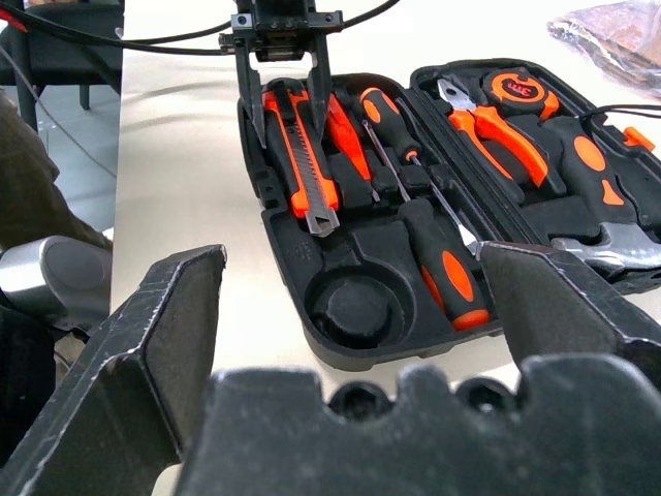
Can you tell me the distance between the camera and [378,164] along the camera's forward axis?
281 millimetres

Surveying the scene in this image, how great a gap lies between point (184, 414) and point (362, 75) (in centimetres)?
32.5

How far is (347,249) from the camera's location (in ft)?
0.78

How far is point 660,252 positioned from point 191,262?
29.1 cm

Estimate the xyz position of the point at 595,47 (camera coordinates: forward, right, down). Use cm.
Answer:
(41.4, 27.8, -20.7)

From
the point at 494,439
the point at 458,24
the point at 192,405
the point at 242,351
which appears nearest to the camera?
the point at 494,439

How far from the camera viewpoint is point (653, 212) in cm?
26.7

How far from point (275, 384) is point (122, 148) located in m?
0.30

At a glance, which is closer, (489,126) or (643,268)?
(643,268)

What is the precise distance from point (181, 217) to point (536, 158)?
248mm

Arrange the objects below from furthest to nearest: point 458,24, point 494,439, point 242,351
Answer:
point 458,24, point 242,351, point 494,439

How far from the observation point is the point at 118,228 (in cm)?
25.8

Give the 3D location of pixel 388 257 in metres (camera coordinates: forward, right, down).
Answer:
(0.227, 0.035, 0.005)

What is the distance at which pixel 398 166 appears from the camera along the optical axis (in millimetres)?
282

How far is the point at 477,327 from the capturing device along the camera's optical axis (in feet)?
0.69

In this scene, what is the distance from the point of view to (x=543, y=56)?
0.44 m

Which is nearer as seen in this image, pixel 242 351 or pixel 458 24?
pixel 242 351

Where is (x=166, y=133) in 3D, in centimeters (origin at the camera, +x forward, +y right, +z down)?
(31.2, -12.2, -8.8)

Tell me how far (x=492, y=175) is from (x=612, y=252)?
8.6 cm

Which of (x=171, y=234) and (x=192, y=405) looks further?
(x=171, y=234)

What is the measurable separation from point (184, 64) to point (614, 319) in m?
0.41

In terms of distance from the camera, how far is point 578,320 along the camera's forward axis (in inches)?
2.57

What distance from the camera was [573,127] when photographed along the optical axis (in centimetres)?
31.8
